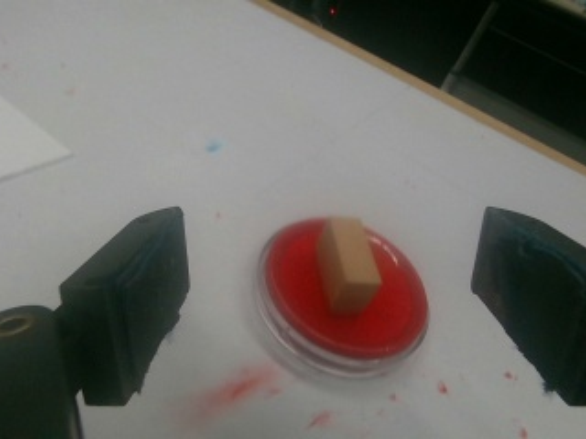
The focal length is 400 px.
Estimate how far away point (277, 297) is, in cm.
16.0
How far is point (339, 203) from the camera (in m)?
0.241
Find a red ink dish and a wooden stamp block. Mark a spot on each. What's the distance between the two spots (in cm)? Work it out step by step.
Red ink dish: at (396, 313), depth ≈ 17.1 cm
Wooden stamp block: at (348, 266), depth ≈ 15.4 cm
Gap in the image plane ≈ 3.2 cm
Depth gap = 17.1 − 15.4 = 1.7 cm
Distance = √(gap in the image plane² + depth gap²) = √(3.2² + 1.7²) = 3.6 cm
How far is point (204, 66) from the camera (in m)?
0.320
